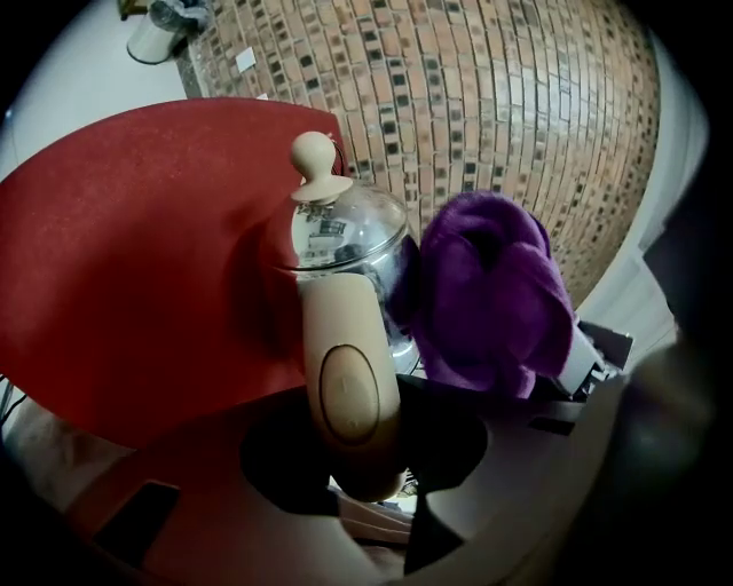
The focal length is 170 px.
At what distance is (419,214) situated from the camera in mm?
717

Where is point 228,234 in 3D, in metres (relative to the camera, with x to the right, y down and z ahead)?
(-0.115, -0.047, 0.123)

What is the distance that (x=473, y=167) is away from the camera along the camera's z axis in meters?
0.520

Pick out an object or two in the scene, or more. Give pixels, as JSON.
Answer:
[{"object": "purple cloth", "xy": [493, 298]}, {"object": "kettle", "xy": [344, 235]}]

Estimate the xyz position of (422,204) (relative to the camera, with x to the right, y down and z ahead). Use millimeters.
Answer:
(262, -364, 681)

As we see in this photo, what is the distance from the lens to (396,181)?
630mm

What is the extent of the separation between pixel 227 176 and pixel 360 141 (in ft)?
2.073

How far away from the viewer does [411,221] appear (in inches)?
29.52

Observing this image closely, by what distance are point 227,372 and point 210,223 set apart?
0.402ft

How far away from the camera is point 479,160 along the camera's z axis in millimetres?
493

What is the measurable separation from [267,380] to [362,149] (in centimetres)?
75.6

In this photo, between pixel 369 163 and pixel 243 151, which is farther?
pixel 369 163

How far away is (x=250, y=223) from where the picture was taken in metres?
0.146

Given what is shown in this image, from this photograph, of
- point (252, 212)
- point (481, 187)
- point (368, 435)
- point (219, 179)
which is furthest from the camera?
point (481, 187)

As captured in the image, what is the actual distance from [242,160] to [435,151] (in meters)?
0.675

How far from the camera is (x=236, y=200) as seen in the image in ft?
0.420

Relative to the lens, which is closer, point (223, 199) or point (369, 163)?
point (223, 199)

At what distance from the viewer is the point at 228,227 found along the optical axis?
0.123 metres
